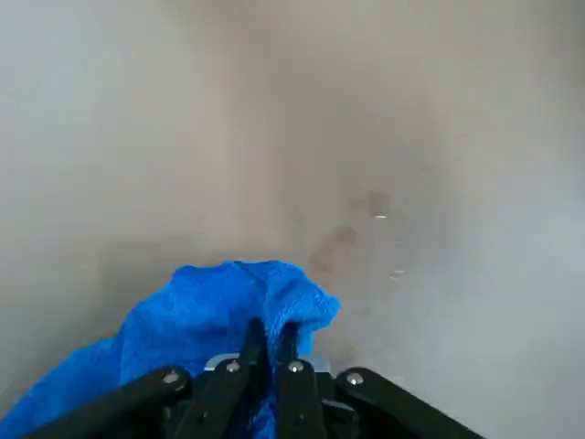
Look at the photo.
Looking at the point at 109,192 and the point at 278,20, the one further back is the point at 278,20.
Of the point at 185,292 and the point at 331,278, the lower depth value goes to the point at 185,292.
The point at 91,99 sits one hundred ninety-nine millimetres from the camera.
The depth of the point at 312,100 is two hundred forty-four millimetres.
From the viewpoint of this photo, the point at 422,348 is two hundred twenty-six millimetres away.
